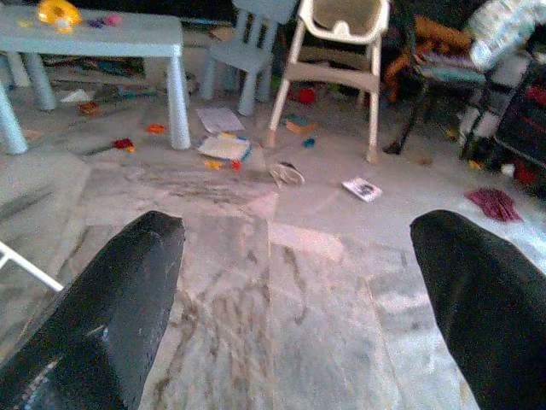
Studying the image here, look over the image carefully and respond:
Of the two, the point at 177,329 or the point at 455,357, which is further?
the point at 177,329

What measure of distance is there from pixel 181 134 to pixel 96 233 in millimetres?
579

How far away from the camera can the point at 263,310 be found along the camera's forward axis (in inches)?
38.31

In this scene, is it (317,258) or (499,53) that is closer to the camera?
(317,258)

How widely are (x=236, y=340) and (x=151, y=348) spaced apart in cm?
88.3

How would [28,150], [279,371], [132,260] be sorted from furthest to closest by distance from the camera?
[28,150] > [279,371] > [132,260]

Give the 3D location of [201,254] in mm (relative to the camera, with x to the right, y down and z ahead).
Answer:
(-232, 163, 1103)

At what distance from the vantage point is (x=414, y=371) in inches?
34.99

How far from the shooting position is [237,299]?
0.990 metres

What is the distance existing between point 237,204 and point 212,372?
0.623m

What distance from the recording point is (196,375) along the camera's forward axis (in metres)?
0.823

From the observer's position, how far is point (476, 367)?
7.4 cm

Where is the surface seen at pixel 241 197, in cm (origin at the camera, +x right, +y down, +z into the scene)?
(-12.8, -1.8, 134.5)

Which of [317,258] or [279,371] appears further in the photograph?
[317,258]

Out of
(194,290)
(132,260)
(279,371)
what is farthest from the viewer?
(194,290)

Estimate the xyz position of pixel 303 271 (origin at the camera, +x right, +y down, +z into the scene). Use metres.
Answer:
(0.089, 0.216, 1.100)

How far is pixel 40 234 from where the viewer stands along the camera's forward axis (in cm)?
108.9

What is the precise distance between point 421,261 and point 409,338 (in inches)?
38.88

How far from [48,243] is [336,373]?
92.2 cm

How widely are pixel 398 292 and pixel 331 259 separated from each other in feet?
0.752

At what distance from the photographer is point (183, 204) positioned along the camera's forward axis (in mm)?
1274

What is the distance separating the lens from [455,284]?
0.265 feet

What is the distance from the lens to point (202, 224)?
3.957 ft
